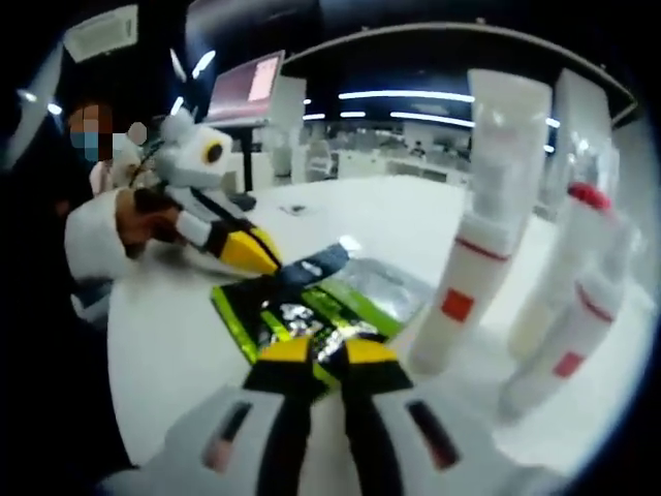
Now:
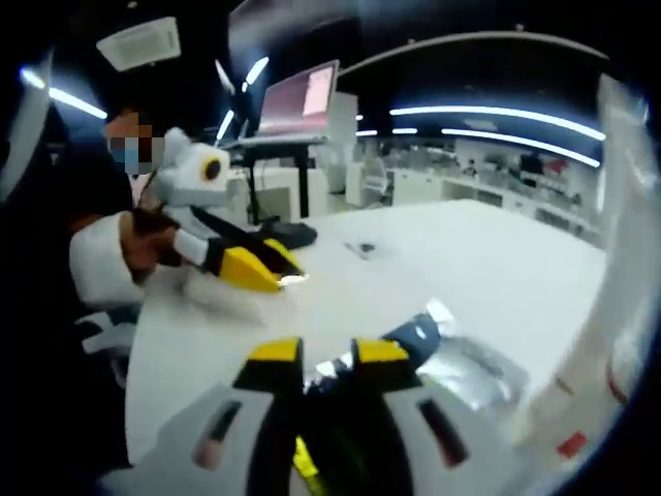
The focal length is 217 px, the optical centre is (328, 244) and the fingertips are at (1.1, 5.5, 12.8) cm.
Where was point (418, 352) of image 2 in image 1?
[329, 268]
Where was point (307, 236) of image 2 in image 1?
[248, 203]
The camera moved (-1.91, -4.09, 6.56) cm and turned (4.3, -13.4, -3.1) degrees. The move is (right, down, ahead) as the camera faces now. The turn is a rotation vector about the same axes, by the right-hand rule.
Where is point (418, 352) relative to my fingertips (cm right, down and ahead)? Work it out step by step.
In image 1: (329, 268)
Lens distortion: too large to triangulate
Depth by eye ~ 13.6 cm
Right of the camera ~ 6.7 cm
Down from the camera ~ 8.0 cm
Offset = (right, down, depth) - fingertips = (6.7, 8.0, 13.6) - (1.1, 5.5, 12.8) = (5.6, 2.5, 0.8) cm
Between the fingers? no
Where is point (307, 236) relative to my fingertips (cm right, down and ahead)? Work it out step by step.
In image 1: (248, 203)
Lens distortion: too large to triangulate
Depth by eye ~ 32.4 cm
Right of the camera = (x - centre x) * depth / focal length = (307 - 328) * 32.4 / 217 = -3.1 cm
Down from the camera = (y - centre y) * depth / focal length = (236 - 244) * 32.4 / 217 = -1.2 cm
Offset = (right, down, depth) - fingertips = (-3.1, -1.2, 32.4) - (1.1, 5.5, 12.8) = (-4.2, -6.7, 19.6) cm
Between the fingers? no
